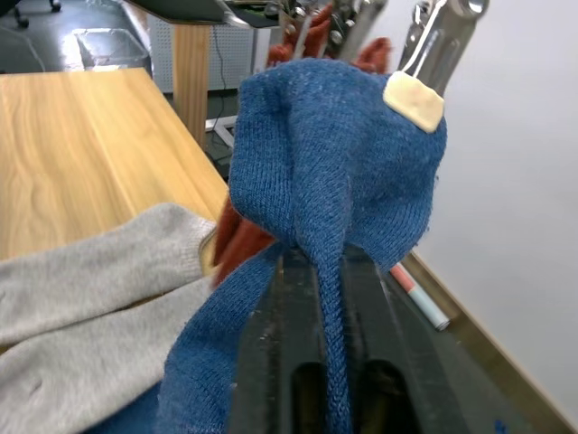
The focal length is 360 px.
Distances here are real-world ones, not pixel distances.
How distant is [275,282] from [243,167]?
0.042 m

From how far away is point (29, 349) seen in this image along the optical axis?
0.740 ft

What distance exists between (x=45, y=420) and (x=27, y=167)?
0.927 feet

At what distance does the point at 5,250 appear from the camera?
0.309m

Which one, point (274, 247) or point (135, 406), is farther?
point (135, 406)

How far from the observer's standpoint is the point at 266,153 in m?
0.101

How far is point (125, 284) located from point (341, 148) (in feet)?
0.847

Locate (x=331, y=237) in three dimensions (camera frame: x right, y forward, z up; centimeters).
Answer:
(1.0, 8.3, -0.5)

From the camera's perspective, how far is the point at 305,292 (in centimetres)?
7.0

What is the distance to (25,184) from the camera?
365 millimetres

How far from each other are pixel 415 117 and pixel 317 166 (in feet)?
0.127

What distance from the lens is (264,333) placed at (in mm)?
64

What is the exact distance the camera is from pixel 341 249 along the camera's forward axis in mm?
83

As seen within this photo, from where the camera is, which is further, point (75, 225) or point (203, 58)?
point (203, 58)

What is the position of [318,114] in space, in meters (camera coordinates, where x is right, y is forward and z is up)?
(0.008, 0.095, 0.027)

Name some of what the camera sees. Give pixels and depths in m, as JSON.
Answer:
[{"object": "blue sock", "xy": [333, 153], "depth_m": 0.091}]

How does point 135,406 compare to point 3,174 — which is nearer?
point 135,406

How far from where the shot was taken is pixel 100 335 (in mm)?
255
